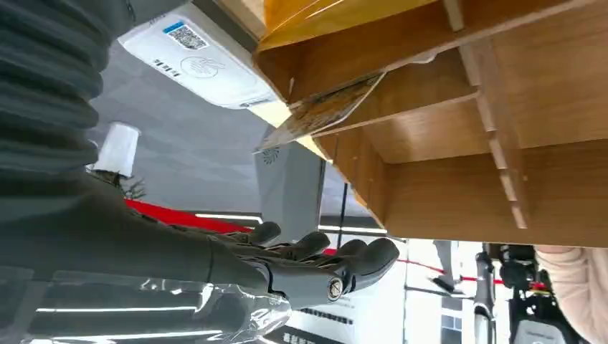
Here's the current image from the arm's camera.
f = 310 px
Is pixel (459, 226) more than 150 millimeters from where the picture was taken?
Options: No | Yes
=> Yes
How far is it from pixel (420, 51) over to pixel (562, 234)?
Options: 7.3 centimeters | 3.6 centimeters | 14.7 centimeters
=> 14.7 centimeters
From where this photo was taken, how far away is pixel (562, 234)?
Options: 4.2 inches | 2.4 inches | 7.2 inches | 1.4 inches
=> 7.2 inches
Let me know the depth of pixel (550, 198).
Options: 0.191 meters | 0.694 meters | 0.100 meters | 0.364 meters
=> 0.191 meters
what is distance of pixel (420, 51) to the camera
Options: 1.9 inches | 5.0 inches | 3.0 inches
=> 5.0 inches
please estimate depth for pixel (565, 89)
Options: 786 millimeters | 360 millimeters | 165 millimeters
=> 165 millimeters
